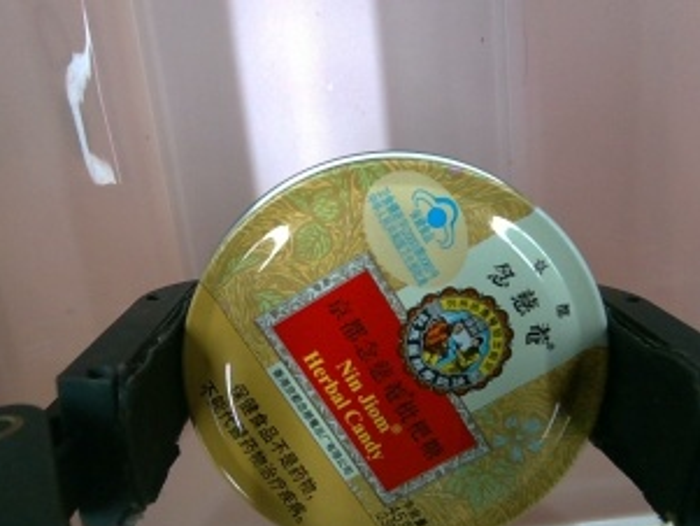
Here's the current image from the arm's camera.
Edge to edge, the round gold candy tin spans 0.059m.
The round gold candy tin has a depth from the camera of 0.068m.
